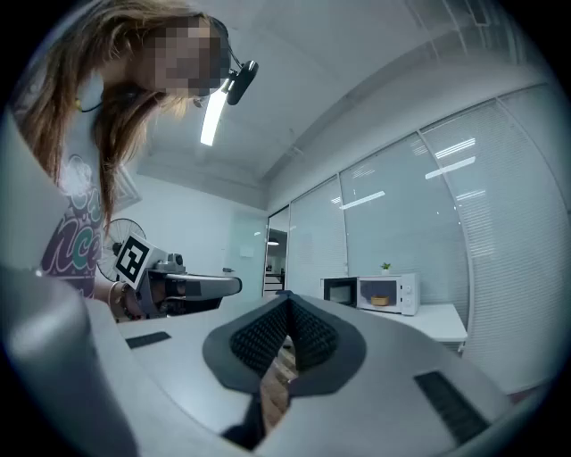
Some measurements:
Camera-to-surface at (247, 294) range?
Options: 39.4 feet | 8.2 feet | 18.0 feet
8.2 feet

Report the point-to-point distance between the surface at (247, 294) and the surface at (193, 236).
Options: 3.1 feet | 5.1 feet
5.1 feet

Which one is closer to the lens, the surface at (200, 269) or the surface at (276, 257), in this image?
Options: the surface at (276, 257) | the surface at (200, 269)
the surface at (200, 269)

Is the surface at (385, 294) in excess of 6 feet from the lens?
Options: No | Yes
No

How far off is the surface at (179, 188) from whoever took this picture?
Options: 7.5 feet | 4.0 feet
7.5 feet

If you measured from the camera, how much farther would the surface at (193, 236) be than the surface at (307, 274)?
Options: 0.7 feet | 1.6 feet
1.6 feet

